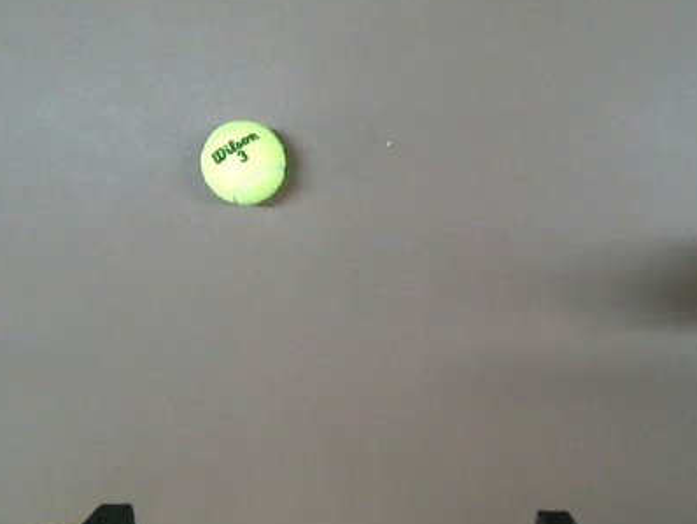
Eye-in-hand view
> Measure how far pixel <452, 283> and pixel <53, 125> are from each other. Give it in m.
0.383
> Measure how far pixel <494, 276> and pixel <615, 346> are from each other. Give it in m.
0.129
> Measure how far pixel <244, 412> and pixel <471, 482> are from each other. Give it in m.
0.224
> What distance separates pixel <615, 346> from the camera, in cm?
60.6
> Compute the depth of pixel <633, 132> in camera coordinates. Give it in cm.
58.6
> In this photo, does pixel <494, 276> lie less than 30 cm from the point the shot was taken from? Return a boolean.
false
